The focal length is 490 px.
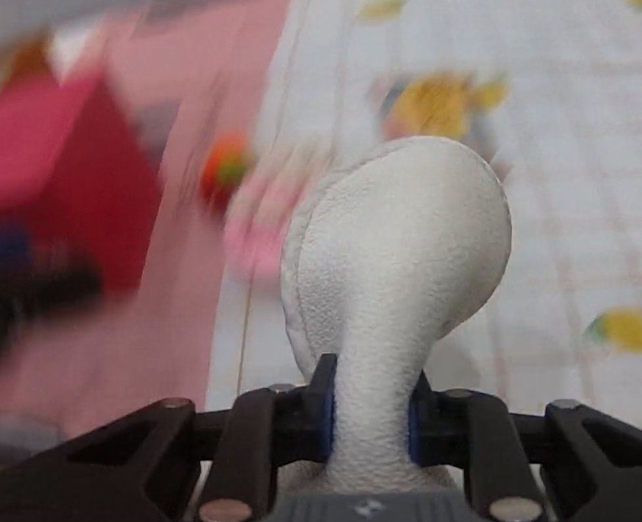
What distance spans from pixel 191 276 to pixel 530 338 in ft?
0.735

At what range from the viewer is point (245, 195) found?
339mm

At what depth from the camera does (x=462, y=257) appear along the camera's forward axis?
0.133 meters

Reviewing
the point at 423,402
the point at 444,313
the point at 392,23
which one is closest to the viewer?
the point at 423,402

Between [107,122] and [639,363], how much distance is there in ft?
1.209

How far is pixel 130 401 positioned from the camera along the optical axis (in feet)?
0.946

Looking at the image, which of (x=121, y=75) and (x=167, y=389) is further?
(x=121, y=75)

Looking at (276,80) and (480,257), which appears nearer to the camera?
(480,257)

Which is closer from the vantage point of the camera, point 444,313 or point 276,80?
point 444,313

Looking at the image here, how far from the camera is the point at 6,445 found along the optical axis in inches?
10.44

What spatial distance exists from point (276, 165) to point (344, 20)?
24.9 centimetres

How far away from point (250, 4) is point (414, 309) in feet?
1.816

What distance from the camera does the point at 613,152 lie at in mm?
334

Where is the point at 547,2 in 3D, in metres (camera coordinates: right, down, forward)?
(0.254, -0.299, 0.470)

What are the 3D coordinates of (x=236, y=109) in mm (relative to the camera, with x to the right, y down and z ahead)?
(-78, -136, 430)

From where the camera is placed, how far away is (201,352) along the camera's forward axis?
0.985ft

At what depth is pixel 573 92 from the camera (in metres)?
0.380

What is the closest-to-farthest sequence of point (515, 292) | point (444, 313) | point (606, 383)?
1. point (444, 313)
2. point (606, 383)
3. point (515, 292)

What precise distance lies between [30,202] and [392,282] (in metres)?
0.221

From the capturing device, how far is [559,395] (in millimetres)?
246

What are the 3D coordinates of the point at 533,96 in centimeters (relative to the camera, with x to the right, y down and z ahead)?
(18.1, -14.3, 38.2)

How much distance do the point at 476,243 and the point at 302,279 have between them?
54 mm

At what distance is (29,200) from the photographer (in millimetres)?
242
